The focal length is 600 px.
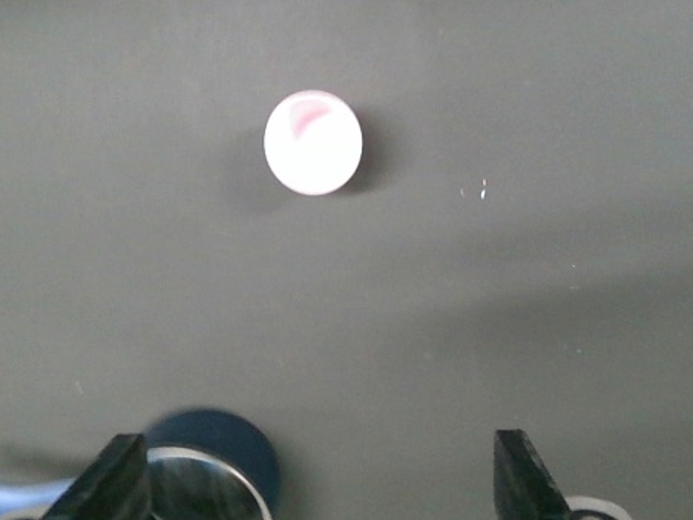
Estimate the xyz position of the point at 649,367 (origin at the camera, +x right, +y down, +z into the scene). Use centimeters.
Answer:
(29.8, 10.6, 57.8)

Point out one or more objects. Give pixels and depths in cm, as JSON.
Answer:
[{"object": "cup", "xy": [315, 144], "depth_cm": 48.8}]

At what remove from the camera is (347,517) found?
638mm

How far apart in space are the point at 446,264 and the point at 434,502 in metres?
0.259

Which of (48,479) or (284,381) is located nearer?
(284,381)

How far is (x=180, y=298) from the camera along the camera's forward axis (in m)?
0.586

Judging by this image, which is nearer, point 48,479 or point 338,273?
point 338,273

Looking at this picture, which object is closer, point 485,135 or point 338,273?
point 485,135

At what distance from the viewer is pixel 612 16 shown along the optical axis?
500mm

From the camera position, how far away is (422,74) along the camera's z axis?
52.1 centimetres

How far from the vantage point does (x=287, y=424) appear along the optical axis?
61.4 centimetres

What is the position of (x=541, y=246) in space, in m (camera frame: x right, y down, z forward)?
(0.184, -0.013, 0.554)

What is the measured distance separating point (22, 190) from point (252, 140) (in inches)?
8.96

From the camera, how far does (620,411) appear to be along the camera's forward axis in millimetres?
591

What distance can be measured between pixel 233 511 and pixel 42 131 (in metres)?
0.400

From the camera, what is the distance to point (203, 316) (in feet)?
1.933

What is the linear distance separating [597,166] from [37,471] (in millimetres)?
649

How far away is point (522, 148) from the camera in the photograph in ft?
1.747
